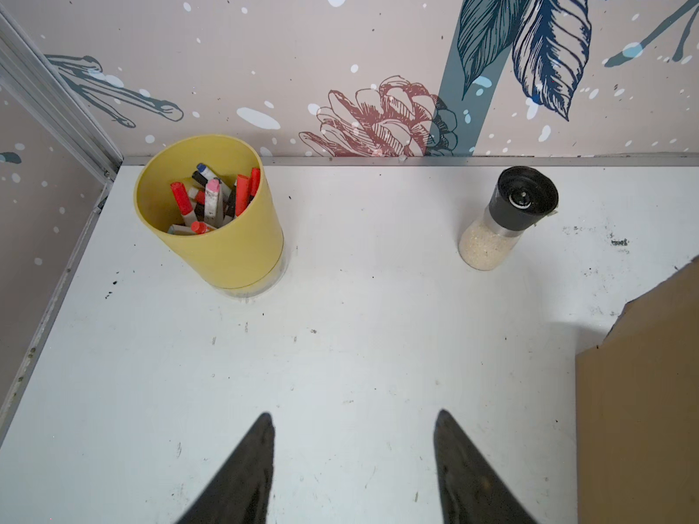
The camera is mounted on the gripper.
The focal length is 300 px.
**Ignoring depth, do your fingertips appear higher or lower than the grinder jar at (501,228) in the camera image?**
Lower

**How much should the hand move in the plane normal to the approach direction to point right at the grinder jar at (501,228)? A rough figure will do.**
17 centimetres to the right / 4 centimetres down

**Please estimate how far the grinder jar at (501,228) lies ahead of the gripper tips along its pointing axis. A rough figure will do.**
About 25 centimetres

